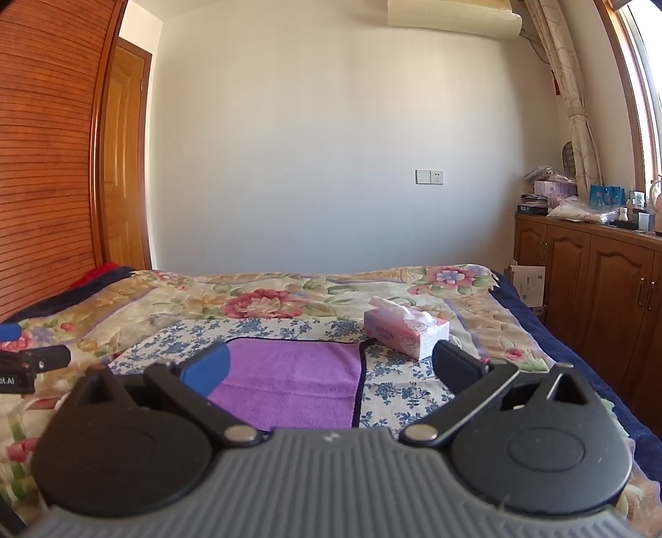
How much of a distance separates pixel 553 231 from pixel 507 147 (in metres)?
0.678

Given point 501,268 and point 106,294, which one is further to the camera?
point 501,268

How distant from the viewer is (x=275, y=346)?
594mm

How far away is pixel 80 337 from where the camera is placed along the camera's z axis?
0.589 m

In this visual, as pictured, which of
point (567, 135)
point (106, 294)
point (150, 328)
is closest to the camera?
point (150, 328)

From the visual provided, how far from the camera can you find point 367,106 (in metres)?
1.666

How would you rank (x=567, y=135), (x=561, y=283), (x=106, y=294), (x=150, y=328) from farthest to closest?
(x=567, y=135)
(x=561, y=283)
(x=106, y=294)
(x=150, y=328)

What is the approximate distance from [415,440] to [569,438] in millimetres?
35

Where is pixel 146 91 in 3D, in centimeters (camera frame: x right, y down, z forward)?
(-138.7, -133.6, 167.3)

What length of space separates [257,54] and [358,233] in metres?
1.403

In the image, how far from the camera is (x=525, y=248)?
5.266ft

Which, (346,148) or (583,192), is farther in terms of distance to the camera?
(346,148)

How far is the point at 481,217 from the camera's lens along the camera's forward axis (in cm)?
174.4

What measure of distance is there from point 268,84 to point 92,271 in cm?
151.4

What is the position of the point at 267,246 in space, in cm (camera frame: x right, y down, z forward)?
(-41.5, -15.7, 193.1)

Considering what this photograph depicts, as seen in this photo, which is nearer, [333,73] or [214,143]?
[333,73]

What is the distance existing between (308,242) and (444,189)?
0.908 meters

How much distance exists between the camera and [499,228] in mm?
1743

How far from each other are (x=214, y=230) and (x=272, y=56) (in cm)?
124.6

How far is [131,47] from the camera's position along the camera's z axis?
4.546 feet

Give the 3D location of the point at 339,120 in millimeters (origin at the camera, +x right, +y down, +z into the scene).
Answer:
(38, -914, 1704)

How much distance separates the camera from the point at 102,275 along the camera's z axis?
931 mm

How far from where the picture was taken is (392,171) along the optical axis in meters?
1.747
